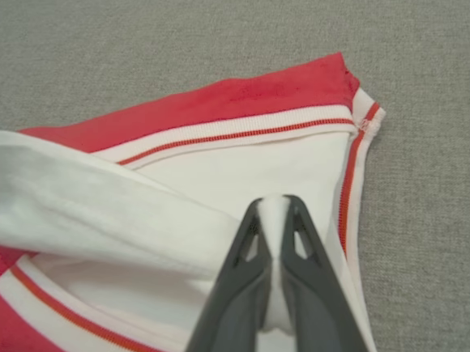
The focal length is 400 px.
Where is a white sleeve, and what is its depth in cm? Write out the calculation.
Position in the image: (66, 209)
Endpoints: (60, 256), (82, 152)
Size in pixels = sqrt((82 - 60)**2 + (256 - 152)**2) = 106 px
Actual size ~ 3.8 cm
Distance = focal length * actual size / size in pixels = 400 * 3.8 / 106 = 14.3 cm
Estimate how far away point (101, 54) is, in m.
0.265
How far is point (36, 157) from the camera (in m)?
0.141
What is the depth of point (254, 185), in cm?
16.1
